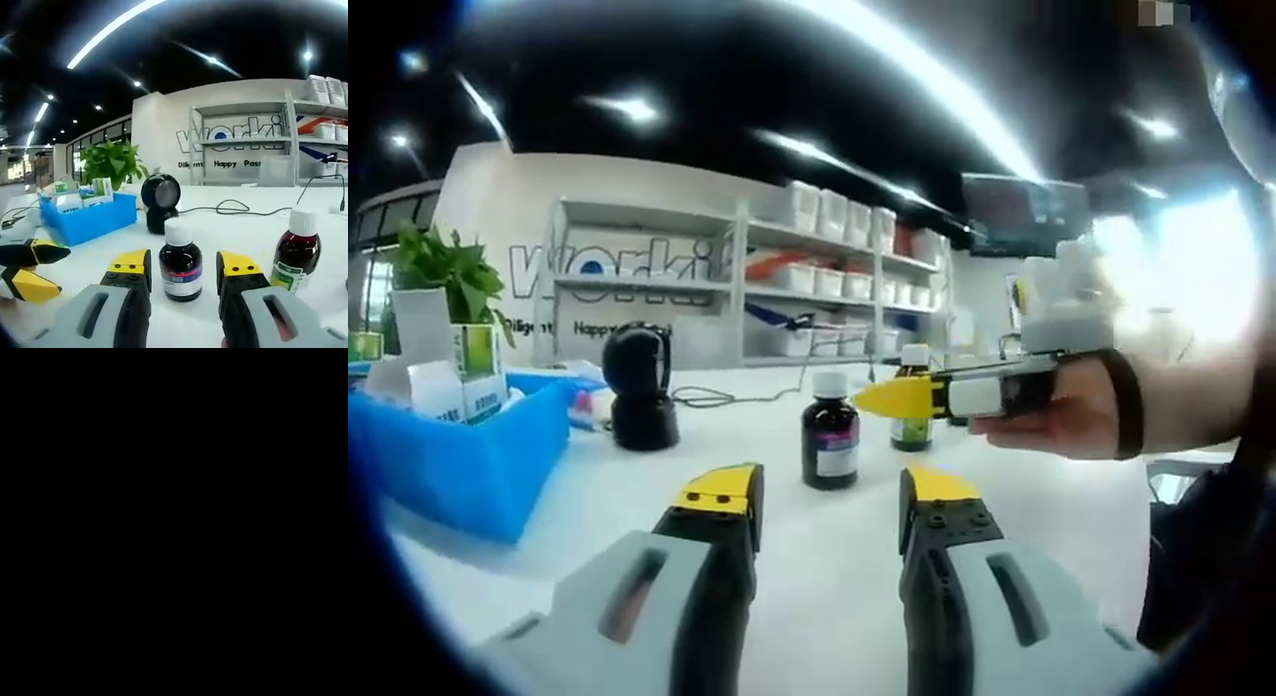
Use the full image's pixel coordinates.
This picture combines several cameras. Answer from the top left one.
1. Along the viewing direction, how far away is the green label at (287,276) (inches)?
3.2 inches
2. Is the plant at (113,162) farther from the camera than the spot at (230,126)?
no
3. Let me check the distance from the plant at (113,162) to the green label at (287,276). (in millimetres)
640 millimetres
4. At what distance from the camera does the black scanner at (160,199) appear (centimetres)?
33.1 centimetres
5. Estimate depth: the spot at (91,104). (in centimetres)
362.1 centimetres
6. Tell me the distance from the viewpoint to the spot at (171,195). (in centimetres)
35.0 centimetres
